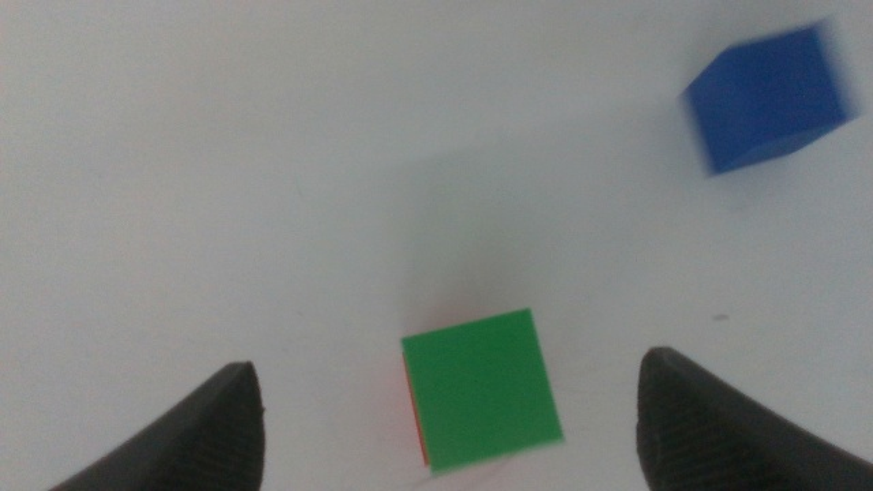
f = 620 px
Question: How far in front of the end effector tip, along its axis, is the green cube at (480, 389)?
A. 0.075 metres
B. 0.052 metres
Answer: A

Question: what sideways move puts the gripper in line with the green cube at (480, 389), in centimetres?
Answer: 1.1 centimetres right.

